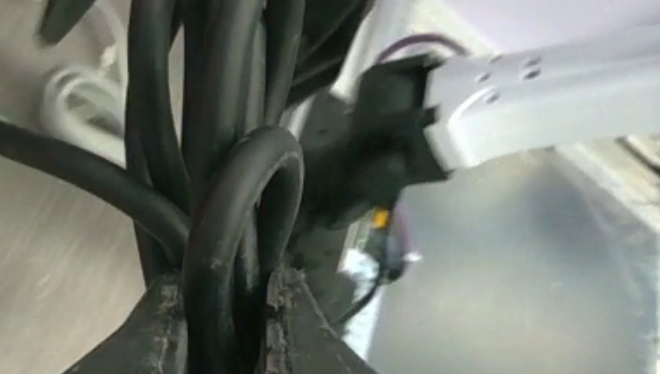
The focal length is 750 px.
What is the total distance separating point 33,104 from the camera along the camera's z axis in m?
0.49

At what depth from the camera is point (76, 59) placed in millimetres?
521

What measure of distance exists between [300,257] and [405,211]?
143mm

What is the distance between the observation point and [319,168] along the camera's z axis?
570 millimetres

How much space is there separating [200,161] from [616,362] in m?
0.77

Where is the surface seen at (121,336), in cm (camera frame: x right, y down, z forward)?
(-2.9, 2.1, 9.9)

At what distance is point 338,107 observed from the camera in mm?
648

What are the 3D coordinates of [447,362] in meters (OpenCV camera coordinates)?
(0.096, 0.149, 0.644)

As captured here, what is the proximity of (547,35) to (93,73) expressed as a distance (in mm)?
528

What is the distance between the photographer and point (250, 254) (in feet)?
0.40

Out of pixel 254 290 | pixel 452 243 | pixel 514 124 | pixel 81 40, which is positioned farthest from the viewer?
pixel 452 243

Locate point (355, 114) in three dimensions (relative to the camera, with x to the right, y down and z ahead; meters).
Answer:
(0.016, -0.051, 0.531)

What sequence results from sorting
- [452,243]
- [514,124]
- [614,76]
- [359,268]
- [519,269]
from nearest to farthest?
1. [614,76]
2. [514,124]
3. [359,268]
4. [452,243]
5. [519,269]

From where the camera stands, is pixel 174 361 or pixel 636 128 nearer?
pixel 174 361

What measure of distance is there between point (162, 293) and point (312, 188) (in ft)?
1.50

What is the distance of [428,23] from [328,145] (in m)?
0.30

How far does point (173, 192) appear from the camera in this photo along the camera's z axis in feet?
0.41

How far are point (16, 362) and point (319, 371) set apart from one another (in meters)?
0.39

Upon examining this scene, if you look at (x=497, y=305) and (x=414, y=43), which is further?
(x=414, y=43)

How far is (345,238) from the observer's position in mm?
609

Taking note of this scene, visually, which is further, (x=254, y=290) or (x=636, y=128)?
(x=636, y=128)

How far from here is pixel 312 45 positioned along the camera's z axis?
294mm

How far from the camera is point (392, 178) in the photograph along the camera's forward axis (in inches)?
20.26
